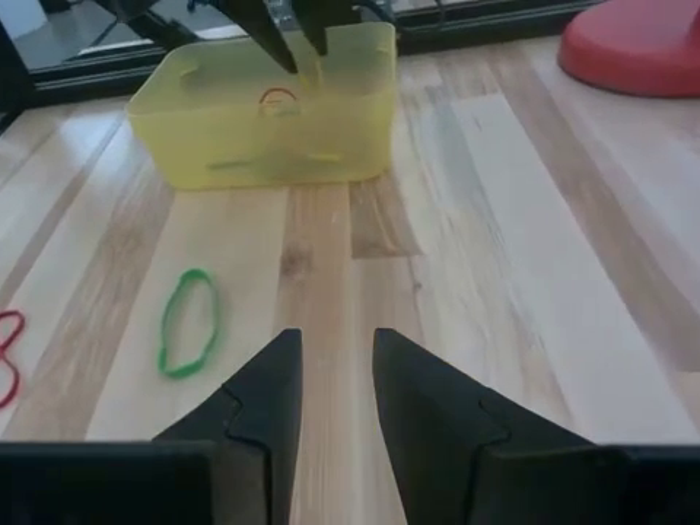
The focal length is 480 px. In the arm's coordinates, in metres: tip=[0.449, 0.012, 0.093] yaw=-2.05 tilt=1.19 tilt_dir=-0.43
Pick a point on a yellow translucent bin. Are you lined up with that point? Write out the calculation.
Yellow translucent bin: at (241, 124)
Where the gripper would land if lowered straight down: (358, 517)
Offset right in the image ≈ -0.054 m
Offset up in the image ≈ 0.227 m
Image right, in the arm's axes = (cos(yaw), sin(yaw)) = (cos(-2.05), sin(-2.05)) = (-0.461, -0.887)
Image up, in the arm's axes = (-sin(yaw), cos(yaw)) = (0.887, -0.461)
Move = offset right × image right + offset up × image up = -0.054 × (-0.461, -0.887) + 0.227 × (0.887, -0.461) = (0.226, -0.057) m
New position = tip + move = (0.449, 0.012) + (0.226, -0.057) = (0.675, -0.045) m
Length of the move = √(0.226² + (-0.057)²) = 0.233 m
Lined up (within 0.02 m)? 0.233 ≥ 0.02, so no
